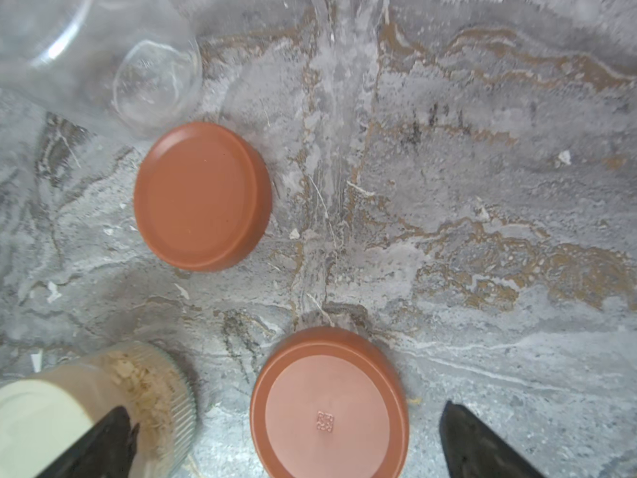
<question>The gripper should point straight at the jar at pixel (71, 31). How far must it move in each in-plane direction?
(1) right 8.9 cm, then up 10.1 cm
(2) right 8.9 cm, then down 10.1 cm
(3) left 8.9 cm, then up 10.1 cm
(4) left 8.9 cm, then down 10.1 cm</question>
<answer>(3)</answer>
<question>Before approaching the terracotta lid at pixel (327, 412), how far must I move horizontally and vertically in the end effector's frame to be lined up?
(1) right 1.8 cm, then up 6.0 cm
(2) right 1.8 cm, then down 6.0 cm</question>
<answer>(2)</answer>
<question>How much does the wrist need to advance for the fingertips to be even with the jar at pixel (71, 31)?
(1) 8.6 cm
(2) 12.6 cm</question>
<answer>(1)</answer>
